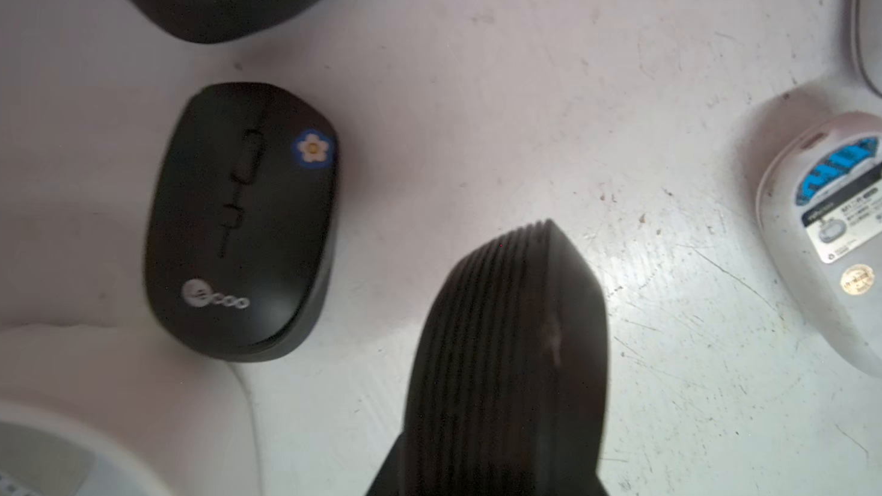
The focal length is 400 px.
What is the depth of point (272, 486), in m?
0.18
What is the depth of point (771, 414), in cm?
20.1
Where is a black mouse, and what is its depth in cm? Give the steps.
Location: (240, 236)
Edges: (222, 358), (265, 84)
Apparent size = √((265 − 222)² + (358 − 84)²) = 277 px
Actual size ≈ 9.1 cm
Depth = focal length × actual size ÷ apparent size = 400 × 9.1 ÷ 277 = 13.1 cm
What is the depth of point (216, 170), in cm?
13.5
